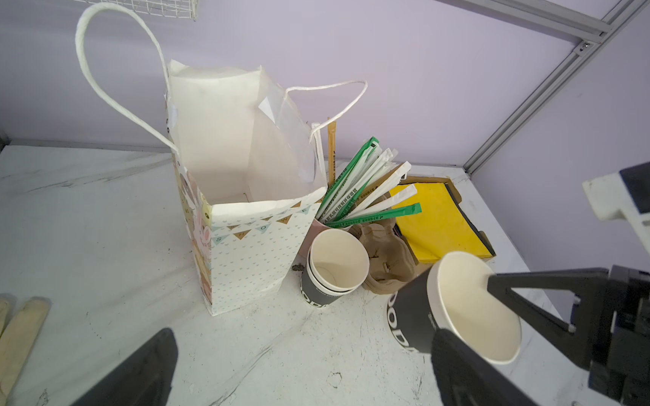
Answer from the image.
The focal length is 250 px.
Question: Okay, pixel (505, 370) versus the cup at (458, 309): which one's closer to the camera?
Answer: The cup at (458, 309)

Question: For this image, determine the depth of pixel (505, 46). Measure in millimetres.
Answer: 570 mm

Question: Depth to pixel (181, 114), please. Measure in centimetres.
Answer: 33.3 cm

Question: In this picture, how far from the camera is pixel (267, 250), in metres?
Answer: 0.297 m

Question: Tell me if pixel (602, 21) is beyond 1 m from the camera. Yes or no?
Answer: No

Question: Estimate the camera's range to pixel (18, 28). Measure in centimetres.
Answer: 34.7 cm

